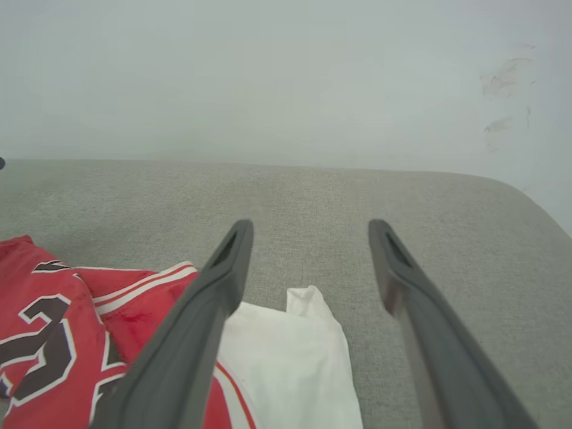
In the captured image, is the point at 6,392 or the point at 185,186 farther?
the point at 185,186

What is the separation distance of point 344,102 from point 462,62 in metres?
0.22

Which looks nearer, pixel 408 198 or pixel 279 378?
pixel 279 378

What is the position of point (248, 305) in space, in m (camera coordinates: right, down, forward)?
(-0.029, 0.072, 0.234)

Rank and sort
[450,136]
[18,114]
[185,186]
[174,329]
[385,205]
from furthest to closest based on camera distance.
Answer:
[18,114] → [450,136] → [185,186] → [385,205] → [174,329]

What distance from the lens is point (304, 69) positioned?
53.0 centimetres

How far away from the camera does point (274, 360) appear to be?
0.20 meters

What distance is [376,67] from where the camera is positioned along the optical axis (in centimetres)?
50.8

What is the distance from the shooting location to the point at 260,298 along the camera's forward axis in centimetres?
25.0

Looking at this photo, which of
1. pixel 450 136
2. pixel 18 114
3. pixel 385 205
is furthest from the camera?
pixel 18 114

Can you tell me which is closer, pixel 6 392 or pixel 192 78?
pixel 6 392

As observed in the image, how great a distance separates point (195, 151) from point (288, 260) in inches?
18.47

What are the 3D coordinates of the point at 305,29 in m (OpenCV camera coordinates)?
(0.034, -0.320, 0.492)

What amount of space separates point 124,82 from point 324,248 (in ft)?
1.84

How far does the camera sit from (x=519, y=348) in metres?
0.21

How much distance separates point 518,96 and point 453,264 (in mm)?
439

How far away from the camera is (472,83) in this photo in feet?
1.63

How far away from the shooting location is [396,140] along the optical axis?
1.897ft

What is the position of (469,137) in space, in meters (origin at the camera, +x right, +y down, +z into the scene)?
(0.366, -0.155, 0.550)

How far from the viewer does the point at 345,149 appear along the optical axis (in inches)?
23.84

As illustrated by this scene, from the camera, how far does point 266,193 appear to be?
38.0cm

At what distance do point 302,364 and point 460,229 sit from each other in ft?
0.79

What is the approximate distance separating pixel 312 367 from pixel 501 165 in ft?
2.01
